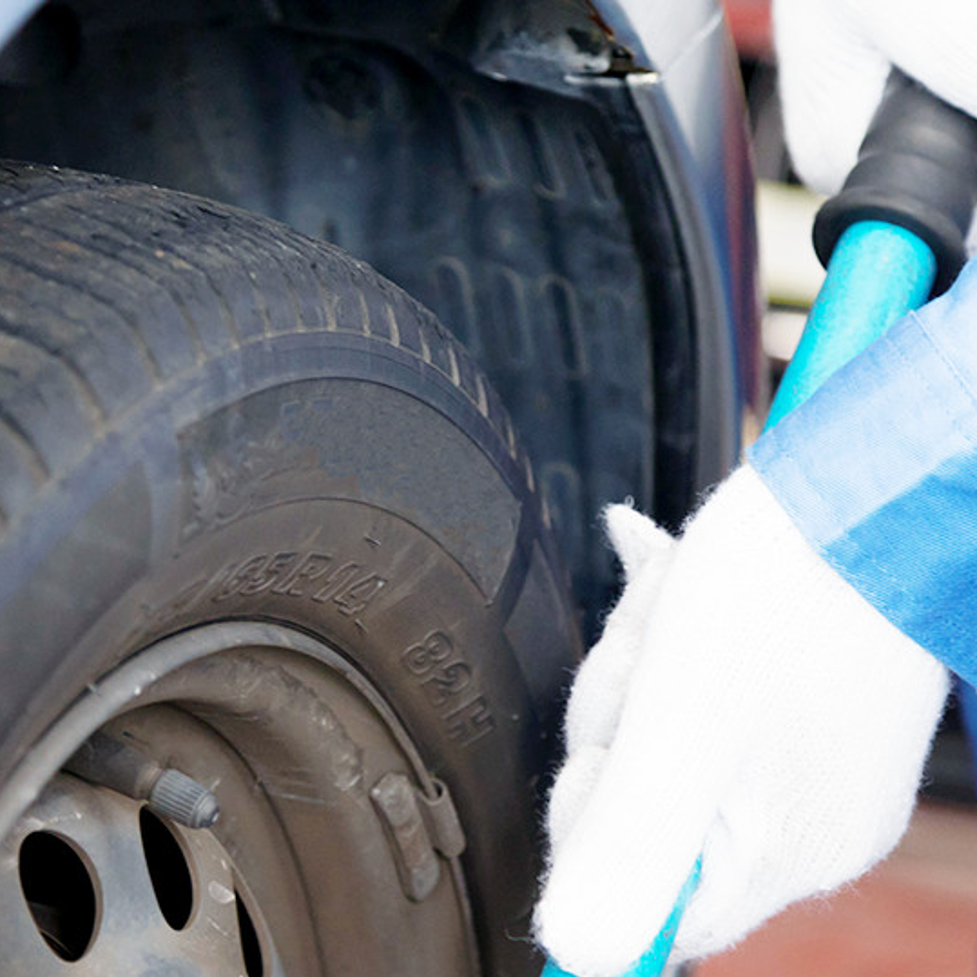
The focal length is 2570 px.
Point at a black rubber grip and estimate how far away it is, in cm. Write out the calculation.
Location: (914, 174)
Endpoints: (825, 265), (950, 106)
Span in the image = √((950 - 825)² + (265 - 106)²) = 202 px
Physical span ≈ 6.1 cm
Depth = focal length × physical span / span in the image = 2570 × 6.1 / 202 = 77.6 cm
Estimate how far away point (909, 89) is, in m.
0.810
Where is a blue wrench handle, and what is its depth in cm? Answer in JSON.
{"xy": [845, 318], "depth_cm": 74.8}
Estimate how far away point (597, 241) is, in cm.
83.0
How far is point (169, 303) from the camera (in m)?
0.621
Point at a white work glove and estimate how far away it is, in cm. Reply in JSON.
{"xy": [729, 738], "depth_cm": 69.3}
